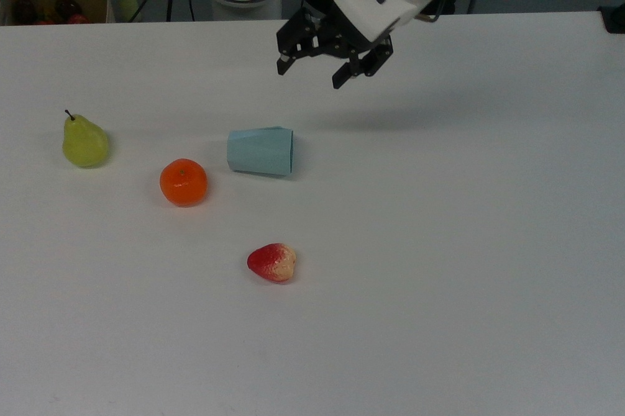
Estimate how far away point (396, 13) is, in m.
0.593
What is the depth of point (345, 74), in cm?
78.0
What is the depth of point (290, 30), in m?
0.690
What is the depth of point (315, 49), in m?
0.704
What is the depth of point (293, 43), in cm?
69.5
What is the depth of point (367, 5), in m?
0.581
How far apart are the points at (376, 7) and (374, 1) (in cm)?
0.7
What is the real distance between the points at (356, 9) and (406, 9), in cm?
5.9
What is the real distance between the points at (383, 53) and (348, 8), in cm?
15.9
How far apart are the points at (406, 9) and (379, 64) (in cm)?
15.8
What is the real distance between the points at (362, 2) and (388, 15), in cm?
3.2
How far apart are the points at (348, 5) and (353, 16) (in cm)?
1.3
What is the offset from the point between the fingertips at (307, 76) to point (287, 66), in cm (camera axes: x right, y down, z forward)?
-2.9, -0.2, -4.3
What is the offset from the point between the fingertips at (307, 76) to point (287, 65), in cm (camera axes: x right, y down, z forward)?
-2.9, -0.2, -4.5
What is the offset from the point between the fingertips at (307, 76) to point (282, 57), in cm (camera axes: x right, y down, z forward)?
-3.5, -1.2, -4.9
